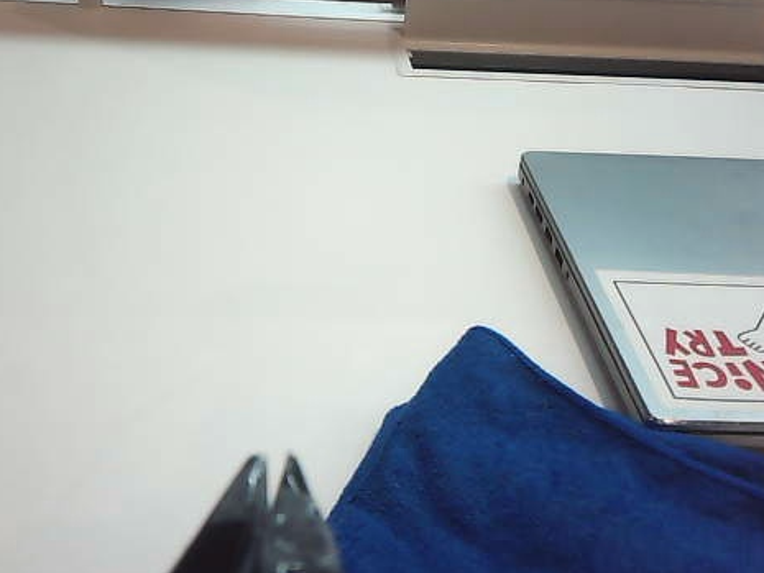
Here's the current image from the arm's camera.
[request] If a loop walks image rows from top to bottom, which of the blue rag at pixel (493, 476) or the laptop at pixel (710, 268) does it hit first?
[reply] the laptop
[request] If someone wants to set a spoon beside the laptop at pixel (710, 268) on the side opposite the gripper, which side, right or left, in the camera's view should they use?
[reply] right
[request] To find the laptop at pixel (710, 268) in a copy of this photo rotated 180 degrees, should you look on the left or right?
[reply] left
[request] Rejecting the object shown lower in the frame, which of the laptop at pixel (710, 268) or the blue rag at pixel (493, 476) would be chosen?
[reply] the laptop
